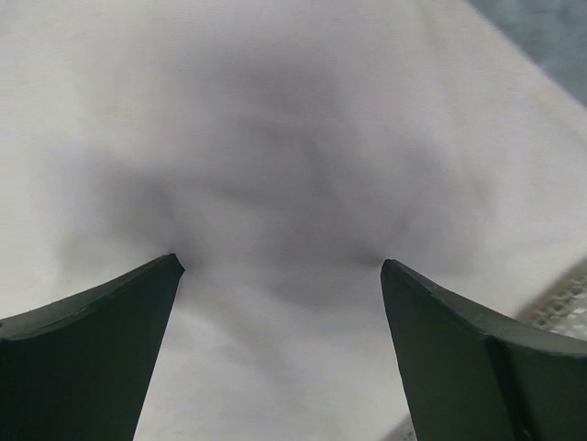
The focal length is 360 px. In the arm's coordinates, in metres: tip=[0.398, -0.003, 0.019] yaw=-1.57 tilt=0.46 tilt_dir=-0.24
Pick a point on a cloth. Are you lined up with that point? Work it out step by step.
Cloth: at (288, 144)
Going straight down, the gripper lands at: (276, 258)
Error right in the picture ≈ 0.004 m
Error up in the picture ≈ 0.050 m
Picture right, in the arm's axes = (cos(yaw), sin(yaw)) = (cos(-1.57), sin(-1.57)) = (0.001, -1.000)
Picture up, in the arm's axes = (-sin(yaw), cos(yaw)) = (1.000, 0.001)
Move = error right × picture right + error up × picture up = 0.004 × (0.001, -1.000) + 0.050 × (1.000, 0.001) = (0.050, -0.004) m
New position = tip + move = (0.398, -0.003) + (0.050, -0.004) = (0.448, -0.007) m
Length of the move = √(0.050² + (-0.004)²) = 0.050 m
Lined up (within 0.02 m)? 0.050 ≥ 0.02, so no
